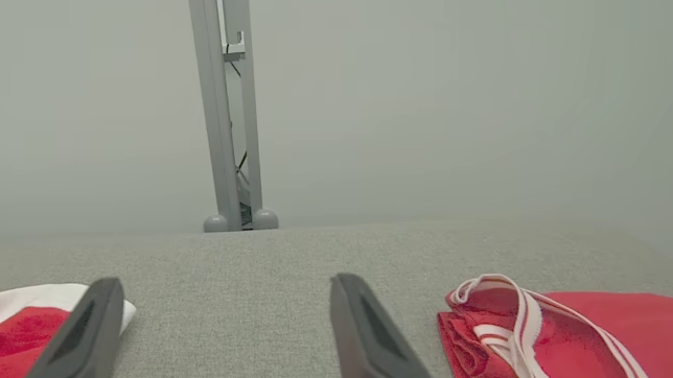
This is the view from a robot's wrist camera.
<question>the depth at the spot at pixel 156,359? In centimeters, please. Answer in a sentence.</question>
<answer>The camera's distance to the spot at pixel 156,359 comes out to 31.8 centimetres.</answer>
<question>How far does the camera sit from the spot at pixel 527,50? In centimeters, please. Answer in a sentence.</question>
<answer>The spot at pixel 527,50 lies at roughly 74.9 centimetres from the camera.</answer>
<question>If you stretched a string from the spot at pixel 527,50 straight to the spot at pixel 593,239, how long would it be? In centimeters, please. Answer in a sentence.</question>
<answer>The distance from the spot at pixel 527,50 to the spot at pixel 593,239 is 34.2 centimetres.</answer>
